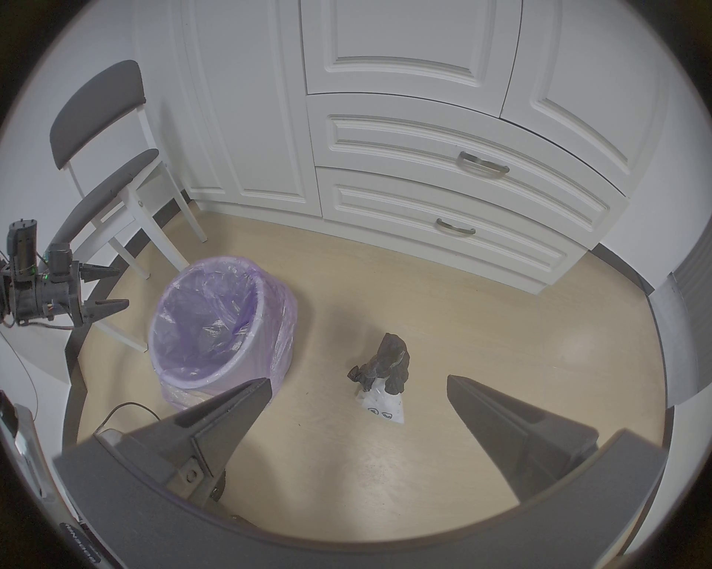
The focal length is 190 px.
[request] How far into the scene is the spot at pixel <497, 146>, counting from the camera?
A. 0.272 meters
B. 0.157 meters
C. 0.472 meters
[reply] A
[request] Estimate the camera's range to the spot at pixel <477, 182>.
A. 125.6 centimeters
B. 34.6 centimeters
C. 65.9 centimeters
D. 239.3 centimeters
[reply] B
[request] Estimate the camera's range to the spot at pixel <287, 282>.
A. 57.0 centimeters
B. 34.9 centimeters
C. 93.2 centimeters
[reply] A
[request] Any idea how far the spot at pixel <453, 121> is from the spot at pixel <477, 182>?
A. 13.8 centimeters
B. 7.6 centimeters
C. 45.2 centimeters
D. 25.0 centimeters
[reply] A
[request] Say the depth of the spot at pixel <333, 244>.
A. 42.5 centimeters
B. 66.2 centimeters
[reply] B
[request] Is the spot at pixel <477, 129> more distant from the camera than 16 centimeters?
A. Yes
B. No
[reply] A
